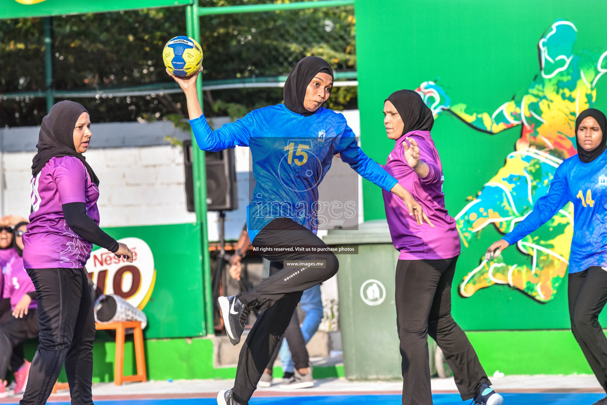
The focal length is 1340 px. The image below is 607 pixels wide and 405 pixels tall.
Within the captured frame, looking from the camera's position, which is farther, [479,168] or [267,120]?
[479,168]

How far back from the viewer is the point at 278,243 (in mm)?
7262

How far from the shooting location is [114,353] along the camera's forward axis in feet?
42.7

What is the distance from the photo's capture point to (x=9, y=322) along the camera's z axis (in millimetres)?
12422

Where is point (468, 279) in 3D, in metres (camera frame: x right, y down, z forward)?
(1.53, 0.71, 12.45)

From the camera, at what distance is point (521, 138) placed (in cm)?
1244

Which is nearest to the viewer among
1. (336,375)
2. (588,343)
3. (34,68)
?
(588,343)

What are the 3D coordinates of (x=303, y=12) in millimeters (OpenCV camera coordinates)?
(3, -2819, 19969)

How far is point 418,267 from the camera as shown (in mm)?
7547

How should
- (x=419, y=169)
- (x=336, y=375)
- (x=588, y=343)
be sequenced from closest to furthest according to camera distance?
(x=419, y=169) < (x=588, y=343) < (x=336, y=375)

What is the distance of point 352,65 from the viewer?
18.7m

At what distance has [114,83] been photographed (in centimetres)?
2147

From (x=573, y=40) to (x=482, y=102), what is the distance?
999 millimetres

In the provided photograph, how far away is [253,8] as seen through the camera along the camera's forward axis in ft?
42.2

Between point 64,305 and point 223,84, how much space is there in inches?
367

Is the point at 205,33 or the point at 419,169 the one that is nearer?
the point at 419,169

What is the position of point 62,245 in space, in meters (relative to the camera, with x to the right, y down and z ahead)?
(-1.35, 0.24, 7.54)

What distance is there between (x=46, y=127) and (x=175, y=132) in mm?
13944

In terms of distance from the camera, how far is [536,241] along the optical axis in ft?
40.7

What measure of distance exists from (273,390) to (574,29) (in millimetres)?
4245

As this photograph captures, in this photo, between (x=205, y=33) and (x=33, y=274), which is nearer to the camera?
(x=33, y=274)

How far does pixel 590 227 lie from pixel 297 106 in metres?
2.29

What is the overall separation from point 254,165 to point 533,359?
17.7 feet
